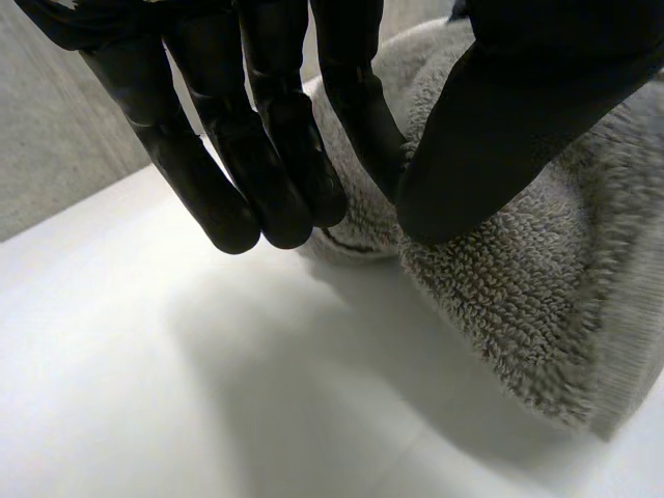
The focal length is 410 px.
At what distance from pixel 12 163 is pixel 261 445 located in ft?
1.643

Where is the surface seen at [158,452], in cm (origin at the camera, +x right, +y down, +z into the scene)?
(-7.4, 8.6, 17.2)

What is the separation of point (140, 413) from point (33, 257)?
303 millimetres

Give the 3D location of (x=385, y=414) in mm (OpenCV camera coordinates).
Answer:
(20, 62, 155)

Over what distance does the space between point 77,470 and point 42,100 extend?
461 millimetres

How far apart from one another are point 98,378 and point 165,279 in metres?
0.082

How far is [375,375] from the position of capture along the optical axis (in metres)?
0.171

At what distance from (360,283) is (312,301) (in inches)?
1.09

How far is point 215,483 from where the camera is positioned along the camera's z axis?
0.503 feet

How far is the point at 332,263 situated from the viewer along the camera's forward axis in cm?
24.4

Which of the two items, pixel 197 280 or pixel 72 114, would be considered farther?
pixel 72 114

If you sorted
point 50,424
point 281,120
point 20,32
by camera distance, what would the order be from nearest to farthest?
point 281,120, point 50,424, point 20,32

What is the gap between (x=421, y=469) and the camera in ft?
0.442

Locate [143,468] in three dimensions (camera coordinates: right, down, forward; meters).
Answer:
(-0.079, 0.090, 0.167)

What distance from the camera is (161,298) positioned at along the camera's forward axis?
0.268 metres

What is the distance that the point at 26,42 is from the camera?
447 mm

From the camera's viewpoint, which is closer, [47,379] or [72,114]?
[47,379]

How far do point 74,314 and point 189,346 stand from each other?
0.396 feet

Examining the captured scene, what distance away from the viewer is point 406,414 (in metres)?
0.152

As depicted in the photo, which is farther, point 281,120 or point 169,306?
point 169,306

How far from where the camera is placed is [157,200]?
0.423 m

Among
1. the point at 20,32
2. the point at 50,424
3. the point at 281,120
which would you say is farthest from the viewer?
the point at 20,32

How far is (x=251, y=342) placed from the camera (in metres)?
0.209
